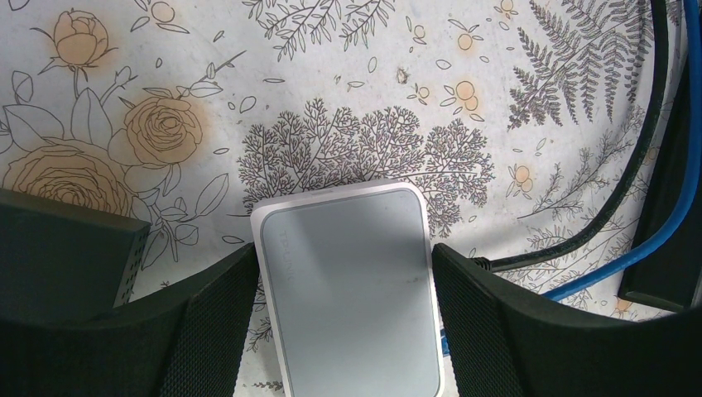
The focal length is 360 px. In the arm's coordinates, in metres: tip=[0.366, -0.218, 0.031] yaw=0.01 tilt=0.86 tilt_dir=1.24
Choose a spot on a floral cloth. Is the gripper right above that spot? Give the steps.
Floral cloth: at (194, 107)
Spot straight below the gripper: (347, 246)
Offset right in the image ~ -0.058 m
Offset up in the image ~ 0.057 m
Image right, in the arm's axes = (cos(yaw), sin(yaw)) = (cos(0.01), sin(0.01)) = (1.000, 0.010)
Image up, in the arm's axes = (-sin(yaw), cos(yaw)) = (-0.010, 1.000)
Move = offset right * image right + offset up * image up = -0.058 * (1.000, 0.010) + 0.057 * (-0.010, 1.000) = (-0.059, 0.056) m
Target = tip + move = (0.366, -0.218) + (-0.059, 0.056) = (0.307, -0.162) m
Distance to move = sqrt((-0.059)**2 + 0.056**2) = 0.081 m
Lined up (within 0.02 m)? 0.081 >= 0.02, so no
